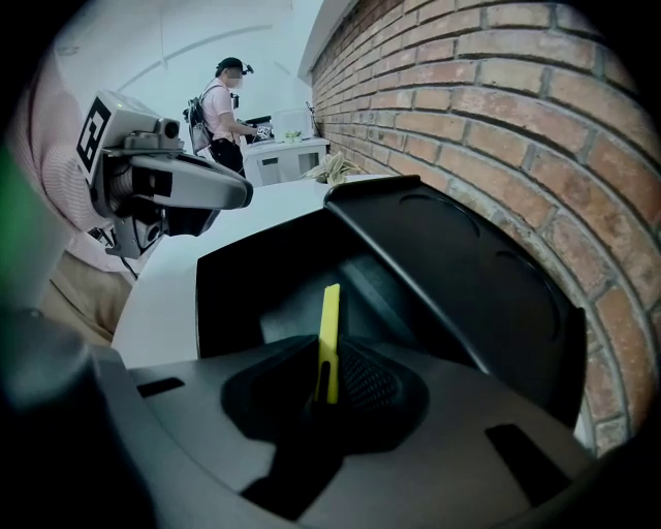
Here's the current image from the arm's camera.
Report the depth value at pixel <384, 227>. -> 116 millimeters.
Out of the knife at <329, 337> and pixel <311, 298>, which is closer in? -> The knife at <329, 337>.
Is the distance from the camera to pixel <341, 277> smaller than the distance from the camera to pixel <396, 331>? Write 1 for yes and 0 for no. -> 0
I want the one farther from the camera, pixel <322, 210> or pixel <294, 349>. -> Pixel <322, 210>.
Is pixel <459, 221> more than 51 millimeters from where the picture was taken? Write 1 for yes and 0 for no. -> 1
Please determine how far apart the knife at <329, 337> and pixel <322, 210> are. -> 110 millimeters.
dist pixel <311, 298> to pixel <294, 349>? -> 67 millimeters.
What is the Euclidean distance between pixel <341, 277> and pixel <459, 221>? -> 132 millimeters.
